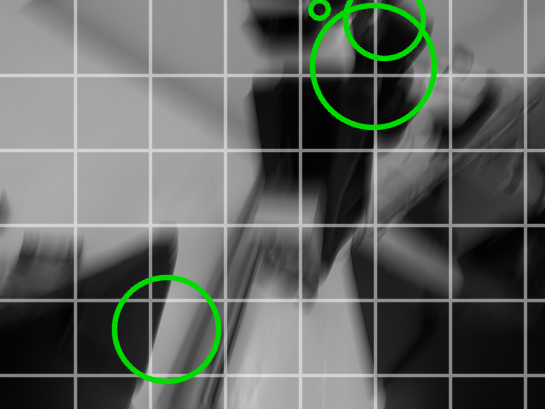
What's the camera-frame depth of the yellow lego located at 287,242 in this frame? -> 7.3 inches
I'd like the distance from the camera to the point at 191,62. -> 30.6 inches
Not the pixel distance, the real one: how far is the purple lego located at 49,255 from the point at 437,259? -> 37.8 inches
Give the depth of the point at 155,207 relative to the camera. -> 21.6 inches
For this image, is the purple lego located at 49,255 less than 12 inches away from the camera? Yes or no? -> no
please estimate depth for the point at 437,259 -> 38.7 inches
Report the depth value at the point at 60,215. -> 17.8 inches
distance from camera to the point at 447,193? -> 156.5 inches
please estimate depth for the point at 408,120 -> 14.3 inches
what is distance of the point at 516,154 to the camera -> 25.1 inches
